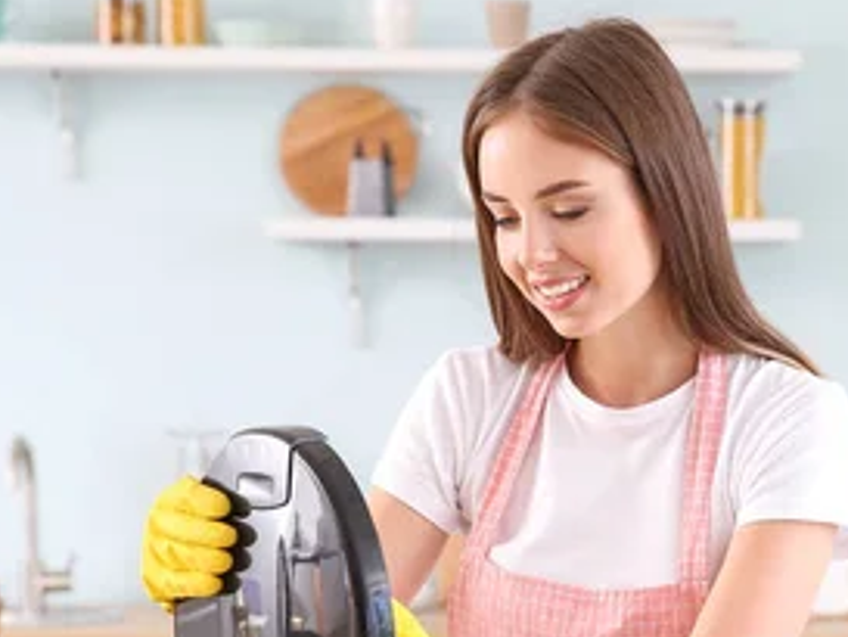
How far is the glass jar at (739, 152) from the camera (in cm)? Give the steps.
Endpoints: (742, 99), (742, 221)
Physical span ≈ 20.2 cm
Apparent span = 221 − 99 = 122 px
Focal length ≈ 2690 px
Distance = focal length × physical span ÷ apparent span = 2690 × 20.2 ÷ 122 = 445.4 cm
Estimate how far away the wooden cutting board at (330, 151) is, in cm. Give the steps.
Endpoints: (277, 149), (419, 150)
Physical span ≈ 24.4 cm
Apparent span = √((419 − 277)² + (150 − 149)²) = 142 px
Distance = focal length × physical span ÷ apparent span = 2690 × 24.4 ÷ 142 = 462.2 cm
